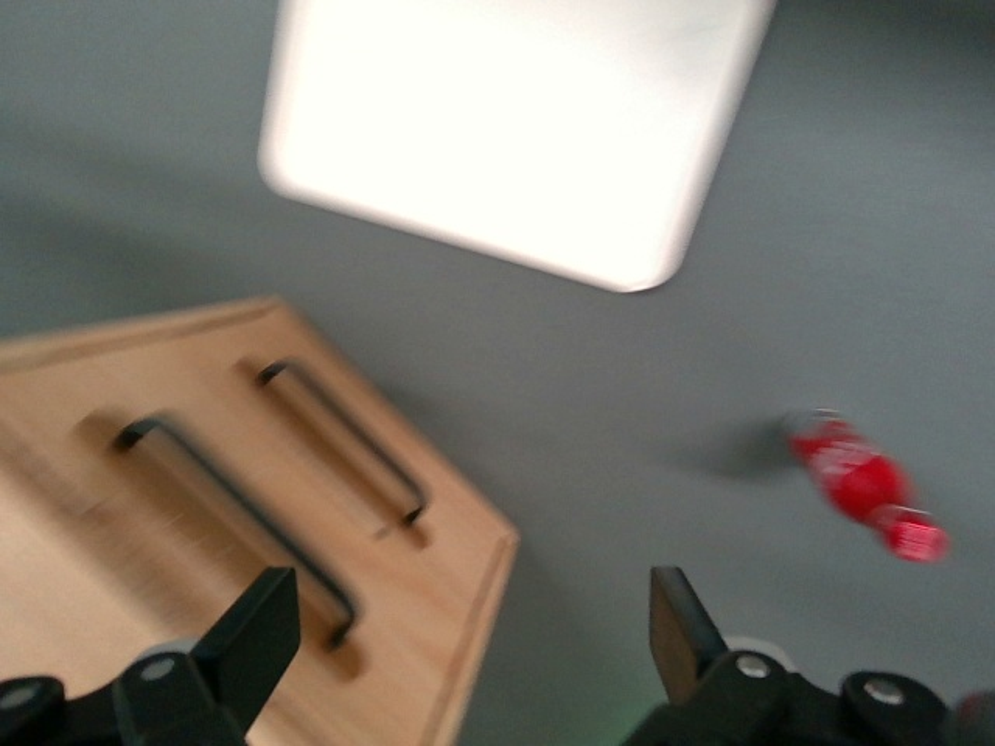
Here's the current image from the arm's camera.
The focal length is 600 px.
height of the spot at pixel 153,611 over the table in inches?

12.8

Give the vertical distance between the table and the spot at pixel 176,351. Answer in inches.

6.7

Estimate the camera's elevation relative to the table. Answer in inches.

21.7

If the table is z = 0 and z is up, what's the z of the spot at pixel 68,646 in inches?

13.6

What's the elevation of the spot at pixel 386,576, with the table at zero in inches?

7.4

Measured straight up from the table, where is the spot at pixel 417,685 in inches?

9.6

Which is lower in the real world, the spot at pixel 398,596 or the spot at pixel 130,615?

spot at pixel 398,596

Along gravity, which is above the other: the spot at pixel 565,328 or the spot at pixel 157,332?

spot at pixel 157,332

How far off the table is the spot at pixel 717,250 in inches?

0.0

